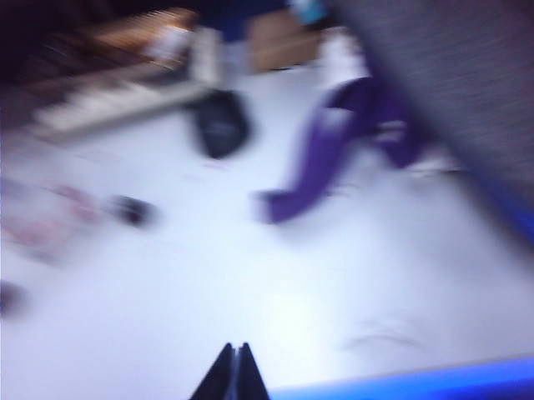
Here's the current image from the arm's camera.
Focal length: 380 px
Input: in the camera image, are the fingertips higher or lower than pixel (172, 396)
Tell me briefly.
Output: In the camera image, the fingertips appear higher than pixel (172, 396).
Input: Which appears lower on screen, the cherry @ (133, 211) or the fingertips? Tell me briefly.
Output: The fingertips are lower in the picture.
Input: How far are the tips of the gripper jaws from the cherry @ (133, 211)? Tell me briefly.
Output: Straight-line range from the fingertips to the cherry @ (133, 211): 10.7 inches.
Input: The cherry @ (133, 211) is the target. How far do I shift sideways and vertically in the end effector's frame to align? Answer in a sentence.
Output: Aligning the claw with the cherry @ (133, 211) in the tool frame takes 4.7 inches left and 4.1 inches down.
